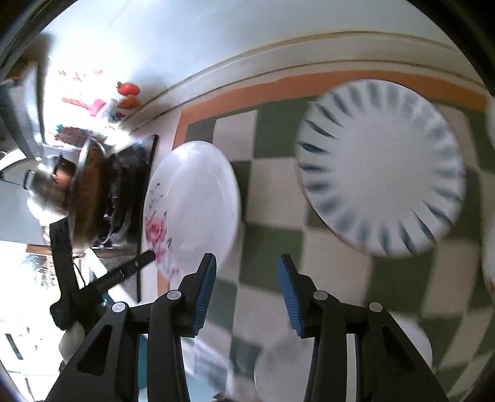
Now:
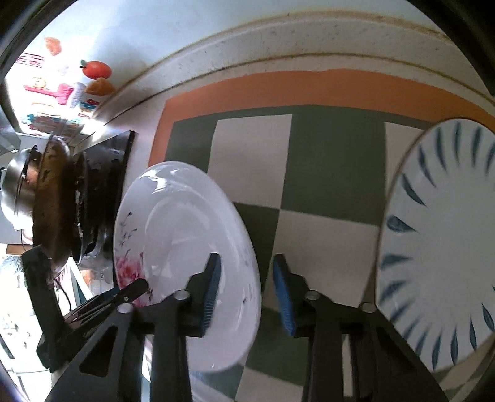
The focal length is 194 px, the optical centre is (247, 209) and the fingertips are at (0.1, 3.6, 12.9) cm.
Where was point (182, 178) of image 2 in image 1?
[200, 154]
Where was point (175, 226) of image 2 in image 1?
[192, 190]
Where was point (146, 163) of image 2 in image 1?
[169, 154]
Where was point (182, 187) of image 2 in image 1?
[199, 161]
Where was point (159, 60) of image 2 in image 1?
[176, 83]
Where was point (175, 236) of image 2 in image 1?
[192, 197]
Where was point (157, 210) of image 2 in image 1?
[179, 179]
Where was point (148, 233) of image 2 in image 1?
[171, 198]
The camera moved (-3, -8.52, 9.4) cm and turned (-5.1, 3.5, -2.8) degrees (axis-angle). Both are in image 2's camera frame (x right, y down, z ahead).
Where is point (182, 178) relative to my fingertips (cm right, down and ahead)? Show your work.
Match in image 1: (200, 154)
Lens distortion: too large to triangulate
Depth ≈ 15.6 cm
Right of the camera ≈ -5.5 cm
Down from the camera ≈ -2.6 cm
From the fingertips = (right, down, depth) − fingertips = (-5.5, -2.6, 15.6) − (0.1, 3.6, 12.9) = (-5.6, -6.2, 2.7) cm
Would closing now pinch that exact spot? no
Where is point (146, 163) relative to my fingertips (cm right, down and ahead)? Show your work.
Match in image 1: (169, 154)
Lens distortion: too large to triangulate
Depth ≈ 23.8 cm
Right of the camera ≈ -14.1 cm
Down from the camera ≈ -6.5 cm
From the fingertips = (right, down, depth) − fingertips = (-14.1, -6.5, 23.8) − (0.1, 3.6, 12.9) = (-14.2, -10.1, 10.9) cm
Would closing now pinch that exact spot? no
